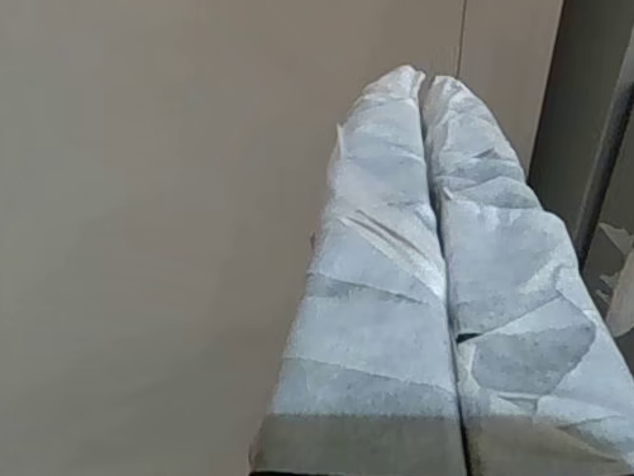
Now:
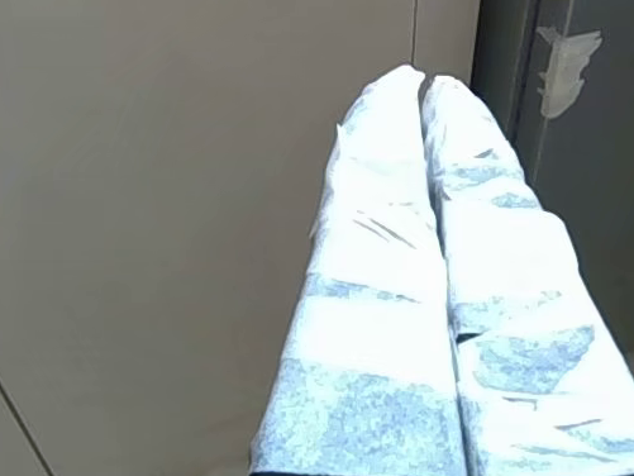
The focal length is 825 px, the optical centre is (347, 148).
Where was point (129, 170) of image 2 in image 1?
[66, 434]
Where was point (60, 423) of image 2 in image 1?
out of view
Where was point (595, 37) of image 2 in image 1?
out of view
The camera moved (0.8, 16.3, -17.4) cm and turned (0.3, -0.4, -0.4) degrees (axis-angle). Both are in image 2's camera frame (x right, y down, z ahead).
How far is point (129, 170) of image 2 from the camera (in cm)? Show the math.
Same point in image 1: (66, 434)
Lens distortion: small
Corrected for the turn = (66, 434) rotated by (-0.3, 0.4, 0.4) degrees = (70, 436)
Disparity in y = 436 - 170 = 266 px
Pixels from centre = 436 - 148 = 288 px
Depth = (focal length × move down - pixels from centre × move ahead) / disparity = (825 × 16.3 - 288 × (-17.4)) / 266 = (13447.5 - (-5011.2)) / 266 = 18458.7 / 266 = 69.4 cm
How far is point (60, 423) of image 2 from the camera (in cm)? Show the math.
Same point in image 1: out of view, so can't triangulate
Estimated depth ≈ 88.8 cm
